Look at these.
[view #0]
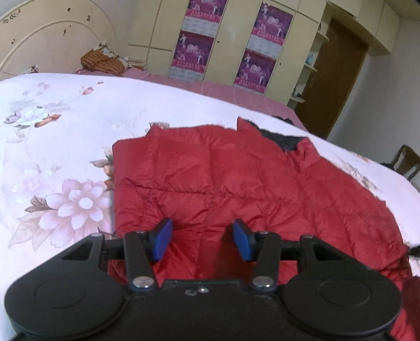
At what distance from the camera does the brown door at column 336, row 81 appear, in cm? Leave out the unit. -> 243.3
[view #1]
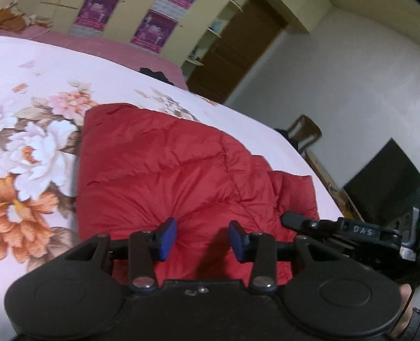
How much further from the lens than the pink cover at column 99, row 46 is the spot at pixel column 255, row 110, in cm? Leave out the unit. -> 168.3
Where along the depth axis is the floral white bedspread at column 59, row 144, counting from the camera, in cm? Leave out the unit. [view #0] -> 19.8
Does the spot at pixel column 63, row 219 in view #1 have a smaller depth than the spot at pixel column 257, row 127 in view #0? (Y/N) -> Y
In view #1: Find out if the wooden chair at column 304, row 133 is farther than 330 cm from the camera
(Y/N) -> N
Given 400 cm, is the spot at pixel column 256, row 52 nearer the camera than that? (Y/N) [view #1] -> Y
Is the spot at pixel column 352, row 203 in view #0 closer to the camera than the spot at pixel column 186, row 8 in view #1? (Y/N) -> Y
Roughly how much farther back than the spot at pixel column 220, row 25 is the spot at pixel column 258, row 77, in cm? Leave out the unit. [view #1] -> 64.9
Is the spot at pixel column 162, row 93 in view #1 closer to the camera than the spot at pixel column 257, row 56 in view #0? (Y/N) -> Y
